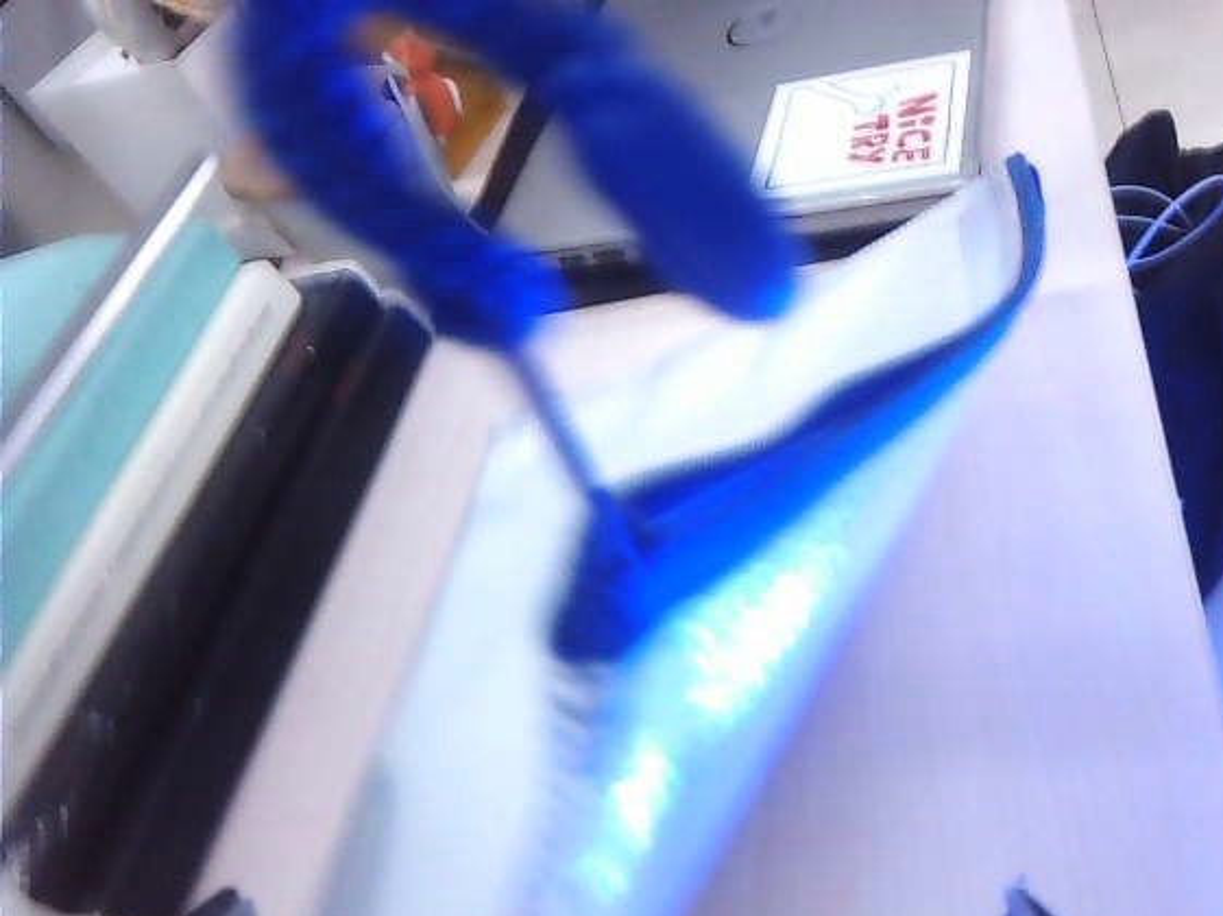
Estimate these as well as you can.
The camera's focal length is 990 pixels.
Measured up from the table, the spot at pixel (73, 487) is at 3.2 inches.
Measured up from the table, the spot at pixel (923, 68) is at 0.7 inches.
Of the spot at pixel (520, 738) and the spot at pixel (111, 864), the spot at pixel (111, 864) is higher.
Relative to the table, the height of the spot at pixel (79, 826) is 1.5 inches.
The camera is 10.2 inches above the table.
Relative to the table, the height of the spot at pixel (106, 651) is 1.8 inches.
